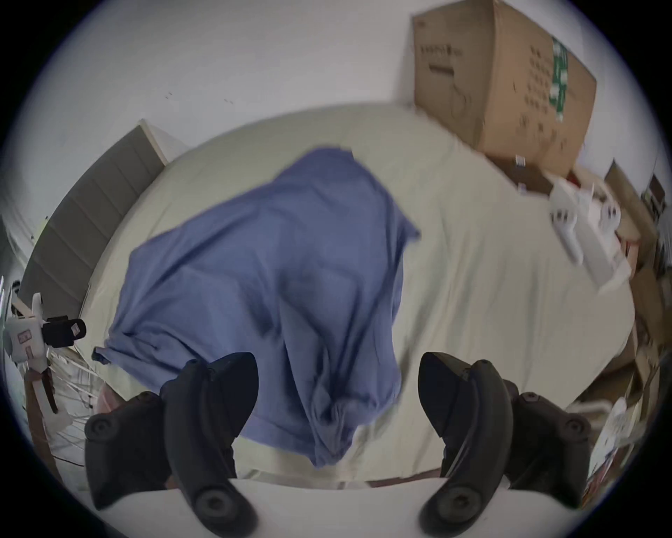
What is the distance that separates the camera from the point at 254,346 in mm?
197

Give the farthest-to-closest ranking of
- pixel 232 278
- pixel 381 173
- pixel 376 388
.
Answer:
pixel 381 173
pixel 232 278
pixel 376 388

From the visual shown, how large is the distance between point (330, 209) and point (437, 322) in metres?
0.218

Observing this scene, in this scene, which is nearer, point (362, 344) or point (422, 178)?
point (362, 344)

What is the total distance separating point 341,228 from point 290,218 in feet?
0.270

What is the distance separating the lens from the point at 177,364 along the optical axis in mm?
189

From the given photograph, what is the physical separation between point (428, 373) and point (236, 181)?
0.484m

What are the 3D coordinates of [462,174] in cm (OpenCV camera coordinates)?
(26.4, -19.6, 33.0)

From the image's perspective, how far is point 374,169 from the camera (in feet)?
1.150

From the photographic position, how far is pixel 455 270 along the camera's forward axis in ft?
0.735

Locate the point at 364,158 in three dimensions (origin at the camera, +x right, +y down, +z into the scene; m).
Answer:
(0.061, -0.235, 0.376)

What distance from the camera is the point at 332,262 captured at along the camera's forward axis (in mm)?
247

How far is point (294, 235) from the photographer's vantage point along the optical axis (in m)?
0.276

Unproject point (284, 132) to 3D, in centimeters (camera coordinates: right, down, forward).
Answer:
(-16.7, -43.7, 52.7)

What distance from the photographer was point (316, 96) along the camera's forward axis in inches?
28.05

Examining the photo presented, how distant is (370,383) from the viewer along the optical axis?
6.61 inches

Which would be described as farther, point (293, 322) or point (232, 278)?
point (232, 278)

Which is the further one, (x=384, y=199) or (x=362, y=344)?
(x=384, y=199)

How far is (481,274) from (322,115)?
731 mm

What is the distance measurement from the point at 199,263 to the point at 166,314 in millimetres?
101

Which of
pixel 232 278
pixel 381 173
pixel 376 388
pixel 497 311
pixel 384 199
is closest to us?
pixel 376 388

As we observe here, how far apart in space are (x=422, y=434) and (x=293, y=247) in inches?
10.67

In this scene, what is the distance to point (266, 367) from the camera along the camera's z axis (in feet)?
0.606
